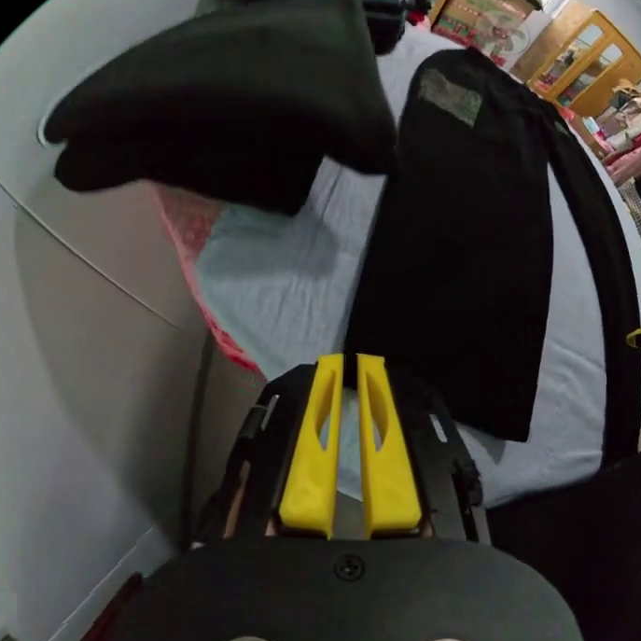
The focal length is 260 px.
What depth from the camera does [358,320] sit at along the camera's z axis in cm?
22.6

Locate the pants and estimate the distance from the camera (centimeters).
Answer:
(466, 252), 25.5 centimeters

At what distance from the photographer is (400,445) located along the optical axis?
0.238ft

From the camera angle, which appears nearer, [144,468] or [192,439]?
[144,468]

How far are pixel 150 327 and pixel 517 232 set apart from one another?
0.946m

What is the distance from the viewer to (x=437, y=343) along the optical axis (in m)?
0.228

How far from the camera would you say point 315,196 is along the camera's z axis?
24.9 cm

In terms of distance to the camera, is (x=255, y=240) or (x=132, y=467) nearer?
(x=255, y=240)

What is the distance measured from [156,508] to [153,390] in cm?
40.4

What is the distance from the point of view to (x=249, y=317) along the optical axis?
227 mm

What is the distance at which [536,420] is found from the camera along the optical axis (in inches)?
9.03

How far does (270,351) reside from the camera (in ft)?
0.727

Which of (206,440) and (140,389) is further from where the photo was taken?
(206,440)

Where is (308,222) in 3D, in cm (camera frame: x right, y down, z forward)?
(-1.2, -9.2, 24.2)

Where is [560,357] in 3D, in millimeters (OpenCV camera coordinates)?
(323, 37, 259)

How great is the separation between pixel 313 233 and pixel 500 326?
0.710 feet

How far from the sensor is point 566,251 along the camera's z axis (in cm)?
30.6

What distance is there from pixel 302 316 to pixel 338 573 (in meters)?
0.196
